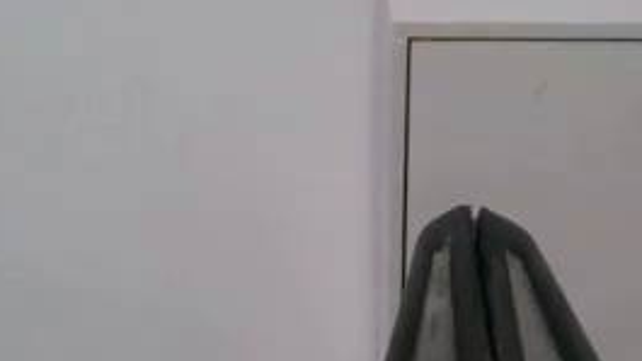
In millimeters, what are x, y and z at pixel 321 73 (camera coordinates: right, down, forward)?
(2, -83, 651)

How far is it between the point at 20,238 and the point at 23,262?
0.03m

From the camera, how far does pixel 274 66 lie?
25.59 inches

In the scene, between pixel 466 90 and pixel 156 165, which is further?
pixel 156 165

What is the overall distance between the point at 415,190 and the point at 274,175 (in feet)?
0.91

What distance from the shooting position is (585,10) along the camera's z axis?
40.3 centimetres

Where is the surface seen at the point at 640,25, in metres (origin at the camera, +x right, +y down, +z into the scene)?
(0.158, -0.076, 0.388)

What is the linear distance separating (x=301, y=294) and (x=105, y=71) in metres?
0.26

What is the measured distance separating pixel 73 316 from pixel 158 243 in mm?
121

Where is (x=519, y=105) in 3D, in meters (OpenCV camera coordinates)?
(0.103, -0.038, 0.411)

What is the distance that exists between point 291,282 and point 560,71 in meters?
0.41

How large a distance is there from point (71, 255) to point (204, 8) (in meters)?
0.26

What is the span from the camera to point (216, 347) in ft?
2.58

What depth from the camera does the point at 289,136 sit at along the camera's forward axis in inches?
26.66

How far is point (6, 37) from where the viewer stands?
64.9cm

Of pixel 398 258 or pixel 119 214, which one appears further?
pixel 119 214

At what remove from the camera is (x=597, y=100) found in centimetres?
40.9

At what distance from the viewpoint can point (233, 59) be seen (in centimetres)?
65.0

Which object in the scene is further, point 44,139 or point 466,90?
point 44,139

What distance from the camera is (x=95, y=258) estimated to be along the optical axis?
0.74 metres

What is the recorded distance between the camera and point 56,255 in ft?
2.43
